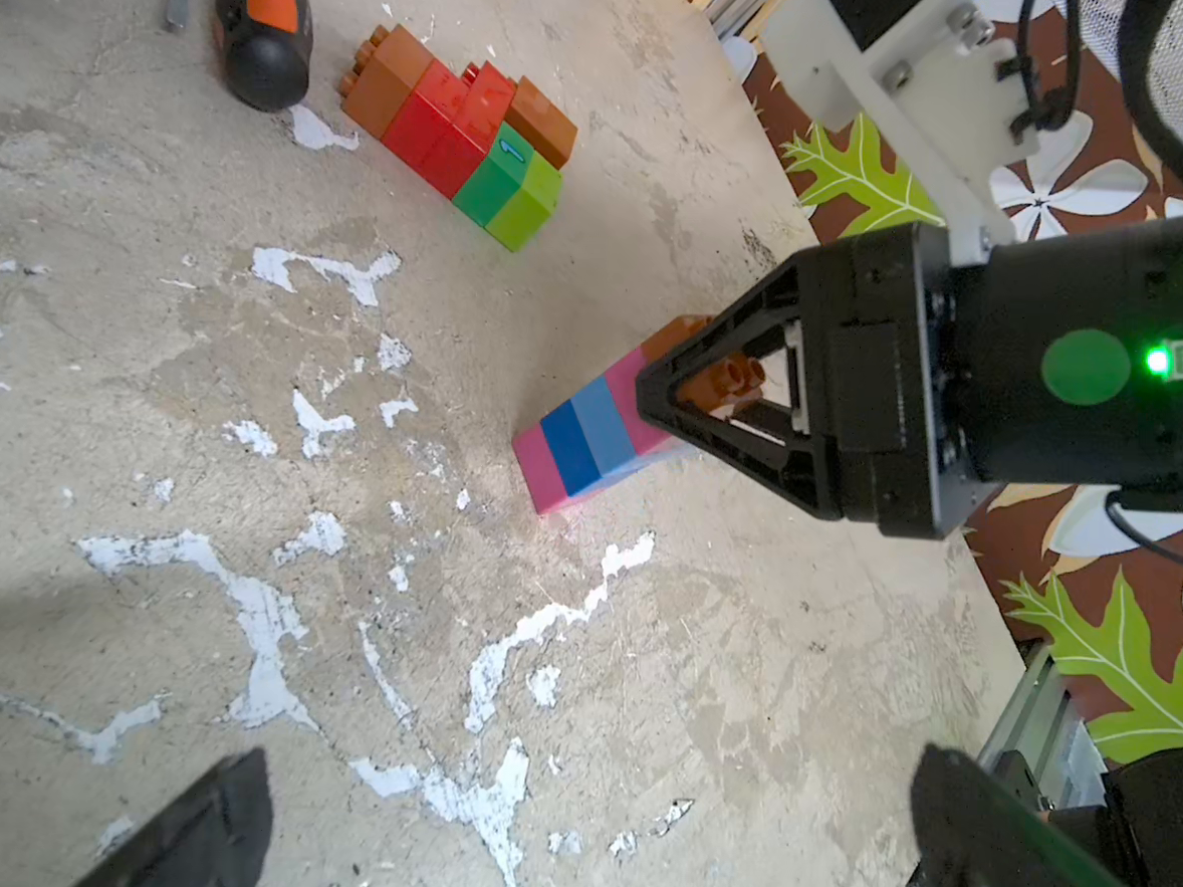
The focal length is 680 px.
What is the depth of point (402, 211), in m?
0.294
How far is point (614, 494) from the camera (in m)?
0.310
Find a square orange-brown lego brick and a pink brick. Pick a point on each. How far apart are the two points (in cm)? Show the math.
Square orange-brown lego brick: pixel (537, 117), depth ≈ 34.3 cm
Pink brick: pixel (530, 443), depth ≈ 27.3 cm
Gap in the image plane ≈ 15.2 cm
Depth gap = 34.3 - 27.3 = 7.0 cm
Distance = √(gap in the image plane² + depth gap²) = √(15.2² + 7.0²) = 16.7 cm
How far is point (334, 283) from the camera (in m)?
0.252
